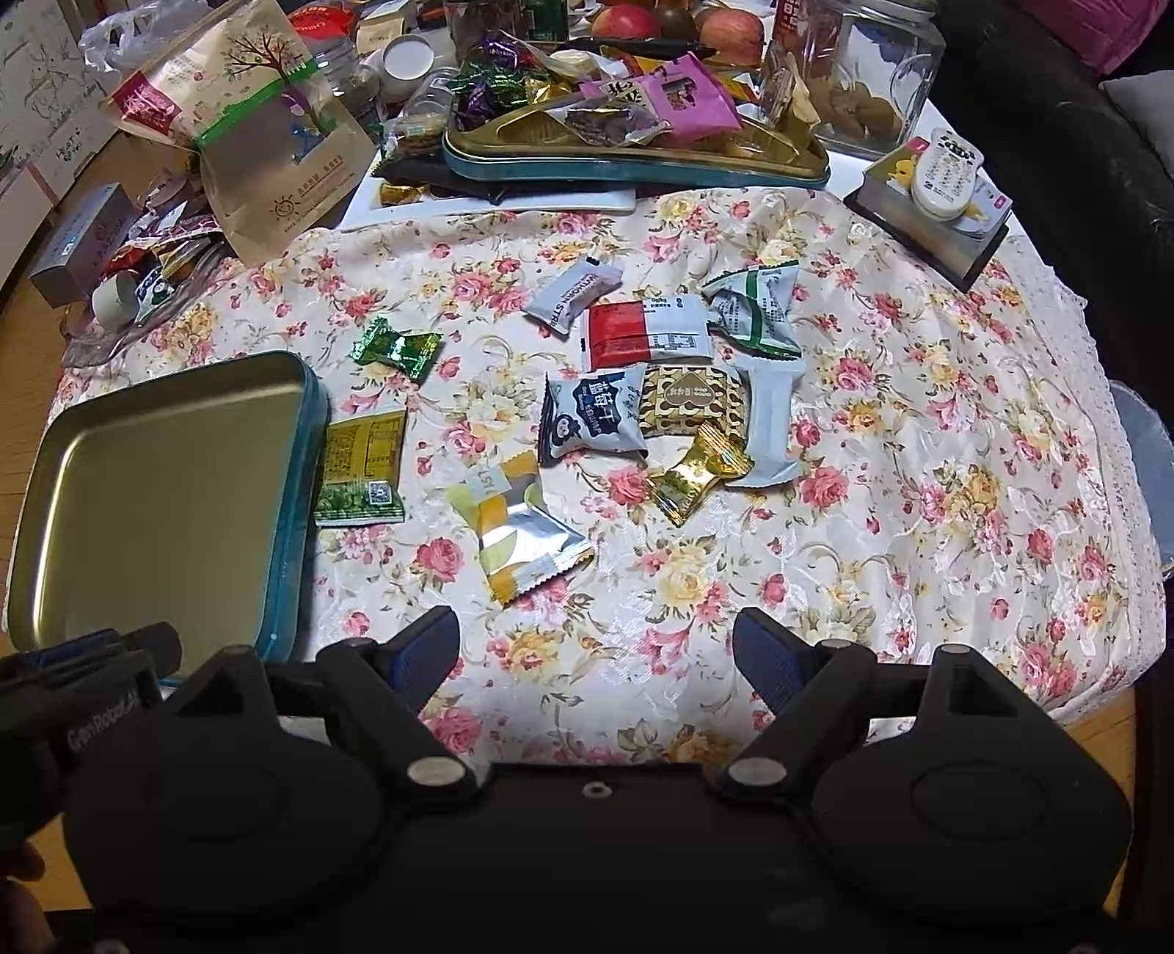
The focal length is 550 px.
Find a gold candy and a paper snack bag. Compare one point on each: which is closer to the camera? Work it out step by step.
Gold candy: at (695, 472), depth ≈ 27.7 cm
Paper snack bag: at (279, 139), depth ≈ 31.8 cm
Compare the depths: 27.7 < 31.8
Answer: gold candy
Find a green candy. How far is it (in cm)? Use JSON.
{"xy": [397, 346], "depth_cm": 31.6}
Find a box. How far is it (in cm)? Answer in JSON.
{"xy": [911, 218], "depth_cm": 35.0}
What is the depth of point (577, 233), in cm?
36.7
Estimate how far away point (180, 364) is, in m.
0.34
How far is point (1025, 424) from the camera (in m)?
0.30
